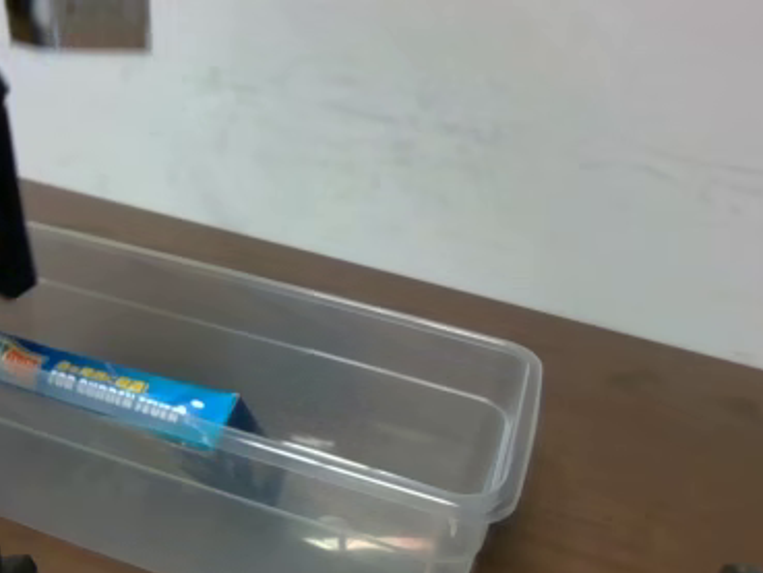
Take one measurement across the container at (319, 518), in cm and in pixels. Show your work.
Physical span ≈ 15.1 cm
Edges: (117, 557), (196, 263)
Span in the image = √((196 − 117)² + (557 − 263)²) = 304 px
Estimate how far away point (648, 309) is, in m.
0.576
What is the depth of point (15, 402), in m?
0.262
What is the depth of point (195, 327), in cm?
36.4
